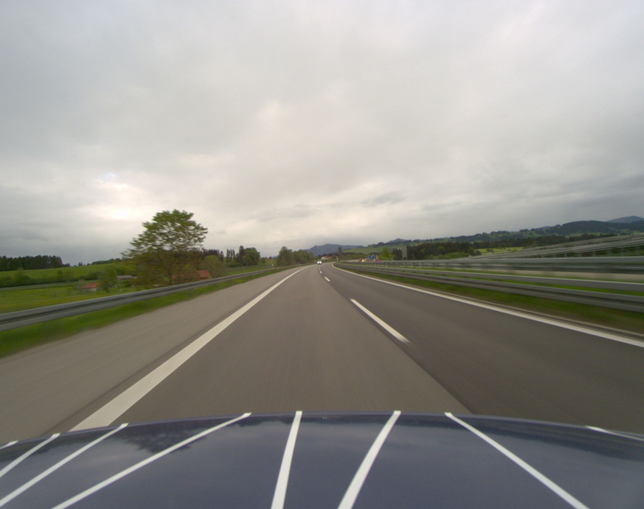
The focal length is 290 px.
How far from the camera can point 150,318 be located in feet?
28.8

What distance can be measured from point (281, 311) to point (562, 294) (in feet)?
25.2

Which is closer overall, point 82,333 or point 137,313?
point 82,333

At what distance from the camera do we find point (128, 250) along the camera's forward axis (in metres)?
24.7

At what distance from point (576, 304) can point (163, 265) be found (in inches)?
1143

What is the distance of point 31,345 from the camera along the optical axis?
5.46 m

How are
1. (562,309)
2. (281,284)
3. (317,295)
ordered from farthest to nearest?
(281,284), (317,295), (562,309)

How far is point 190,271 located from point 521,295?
2701 cm

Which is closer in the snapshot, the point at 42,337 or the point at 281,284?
the point at 42,337

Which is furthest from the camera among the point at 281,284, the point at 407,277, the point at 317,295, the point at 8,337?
the point at 281,284

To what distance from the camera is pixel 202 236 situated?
28999 millimetres

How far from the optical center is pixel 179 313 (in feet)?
31.7

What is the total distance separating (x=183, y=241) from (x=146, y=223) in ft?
12.5

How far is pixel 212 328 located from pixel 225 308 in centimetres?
340

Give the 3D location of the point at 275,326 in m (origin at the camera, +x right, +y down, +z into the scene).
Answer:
(-1.23, 1.88, 7.41)

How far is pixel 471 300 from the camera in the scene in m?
11.3

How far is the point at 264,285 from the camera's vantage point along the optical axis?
67.9 feet

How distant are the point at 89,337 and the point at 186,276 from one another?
20.7m

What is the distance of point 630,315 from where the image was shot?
624 cm

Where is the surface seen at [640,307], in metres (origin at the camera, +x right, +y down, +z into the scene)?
(6.05, 1.04, 6.07)

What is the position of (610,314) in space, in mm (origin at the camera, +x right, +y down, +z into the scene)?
(6090, 1301, 6674)

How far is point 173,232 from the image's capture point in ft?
91.5
